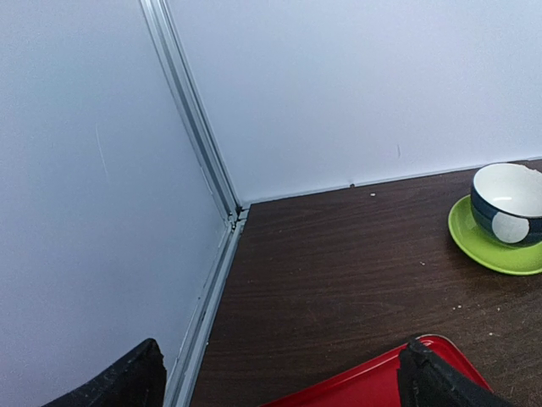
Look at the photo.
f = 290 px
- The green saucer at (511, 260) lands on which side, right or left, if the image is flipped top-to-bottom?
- Right.
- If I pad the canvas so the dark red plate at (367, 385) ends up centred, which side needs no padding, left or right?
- Left.
